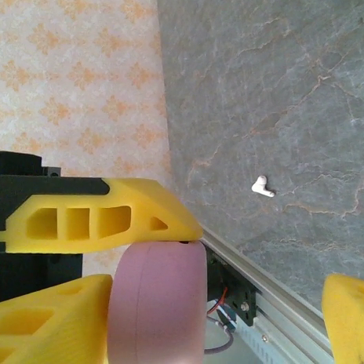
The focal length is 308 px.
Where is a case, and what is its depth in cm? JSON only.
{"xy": [157, 302], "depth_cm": 8.3}
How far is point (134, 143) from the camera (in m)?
0.741
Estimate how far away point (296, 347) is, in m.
0.379
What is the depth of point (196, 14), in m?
0.476
